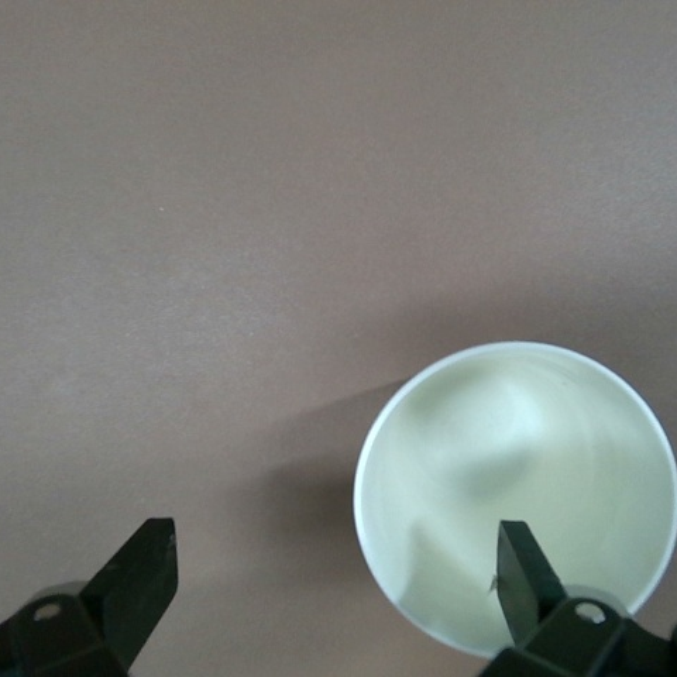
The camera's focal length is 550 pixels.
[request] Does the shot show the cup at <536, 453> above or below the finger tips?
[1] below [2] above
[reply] 2
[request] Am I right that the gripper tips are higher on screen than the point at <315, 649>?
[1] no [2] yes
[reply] 2
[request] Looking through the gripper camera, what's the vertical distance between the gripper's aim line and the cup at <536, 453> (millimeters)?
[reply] 19 millimeters up
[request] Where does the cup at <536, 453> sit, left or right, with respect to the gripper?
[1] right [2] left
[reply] 1
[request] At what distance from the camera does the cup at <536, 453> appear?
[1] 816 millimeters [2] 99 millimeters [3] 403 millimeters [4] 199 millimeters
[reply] 4
